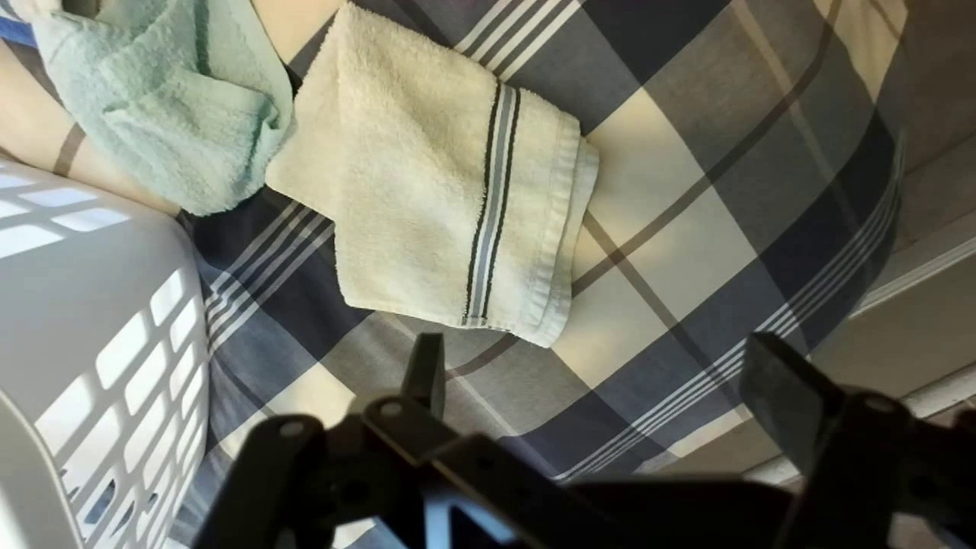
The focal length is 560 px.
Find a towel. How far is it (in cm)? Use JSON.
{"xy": [442, 162], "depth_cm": 35.4}
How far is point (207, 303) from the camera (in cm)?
46.6
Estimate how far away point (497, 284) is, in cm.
39.6
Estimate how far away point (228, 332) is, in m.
0.459
